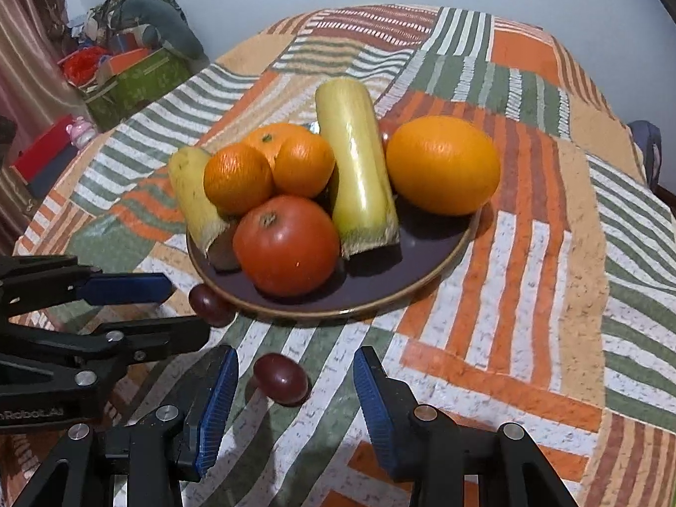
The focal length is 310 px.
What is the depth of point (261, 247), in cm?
13.6
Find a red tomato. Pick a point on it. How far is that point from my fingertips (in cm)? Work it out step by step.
Where the fingertips would meet: at (296, 365), depth ≈ 12.9 cm
Red tomato: at (287, 245), depth ≈ 13.2 cm
Ahead = object depth - fingertip depth = 13.2 - 12.9 = 0.3 cm
Right of the fingertips ≈ -0.4 cm
Down from the fingertips ≈ -5.2 cm
Straight-line distance = sqrt(ahead^2 + right^2 + down^2) = sqrt(0.3^2 + (-0.4)^2 + (-5.2)^2) = 5.2 cm
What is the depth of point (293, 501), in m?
0.101
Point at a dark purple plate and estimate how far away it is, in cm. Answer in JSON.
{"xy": [427, 269], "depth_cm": 13.8}
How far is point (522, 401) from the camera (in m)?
0.101
